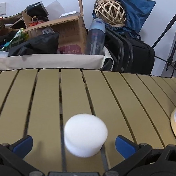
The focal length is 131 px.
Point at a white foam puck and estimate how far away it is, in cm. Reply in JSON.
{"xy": [85, 134], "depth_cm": 17.1}
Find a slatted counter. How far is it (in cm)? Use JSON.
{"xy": [9, 99], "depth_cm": 25.2}
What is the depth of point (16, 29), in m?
0.56
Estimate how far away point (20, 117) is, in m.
0.22
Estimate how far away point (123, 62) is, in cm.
36.6
